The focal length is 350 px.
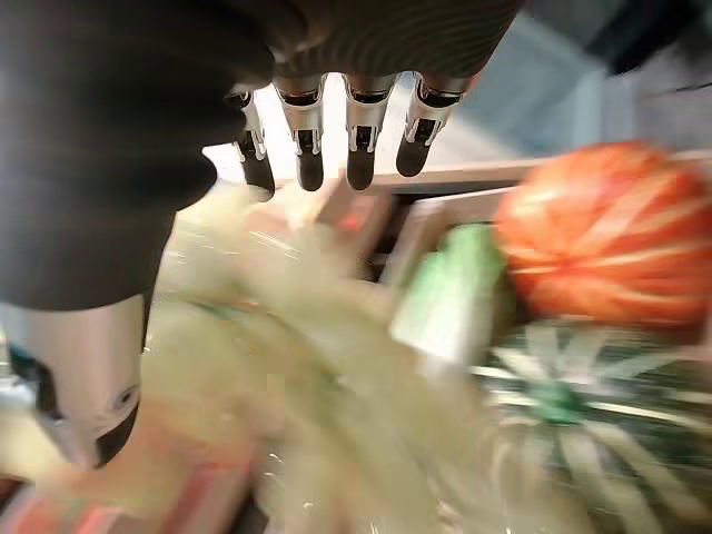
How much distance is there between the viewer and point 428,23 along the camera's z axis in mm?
71

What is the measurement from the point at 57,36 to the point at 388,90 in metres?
0.118

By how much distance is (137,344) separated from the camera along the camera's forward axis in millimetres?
69

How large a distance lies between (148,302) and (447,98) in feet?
0.372

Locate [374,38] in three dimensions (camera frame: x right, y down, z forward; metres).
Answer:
(0.007, -0.049, 0.071)

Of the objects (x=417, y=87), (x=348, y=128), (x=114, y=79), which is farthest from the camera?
(x=348, y=128)

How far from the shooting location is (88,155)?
46mm

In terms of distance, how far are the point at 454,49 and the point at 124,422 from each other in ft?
0.355

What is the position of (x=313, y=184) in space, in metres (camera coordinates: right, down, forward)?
(-0.011, -0.045, 0.163)

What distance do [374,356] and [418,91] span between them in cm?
9.8

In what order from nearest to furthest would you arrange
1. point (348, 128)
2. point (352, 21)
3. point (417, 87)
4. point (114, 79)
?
point (114, 79), point (352, 21), point (417, 87), point (348, 128)

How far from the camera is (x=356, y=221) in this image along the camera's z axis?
0.602 m

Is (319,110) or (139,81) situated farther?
(319,110)

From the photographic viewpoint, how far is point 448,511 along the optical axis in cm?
12.8

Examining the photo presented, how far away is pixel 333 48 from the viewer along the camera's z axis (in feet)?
0.239

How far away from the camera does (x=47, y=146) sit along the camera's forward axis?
44 millimetres

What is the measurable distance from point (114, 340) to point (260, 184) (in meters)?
0.107

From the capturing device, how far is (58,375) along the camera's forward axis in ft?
0.201

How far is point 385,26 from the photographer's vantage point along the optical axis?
0.228 ft

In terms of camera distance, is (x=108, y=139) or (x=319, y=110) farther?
(x=319, y=110)

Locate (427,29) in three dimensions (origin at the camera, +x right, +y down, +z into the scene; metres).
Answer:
(0.018, -0.052, 0.072)

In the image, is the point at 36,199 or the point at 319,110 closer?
the point at 36,199
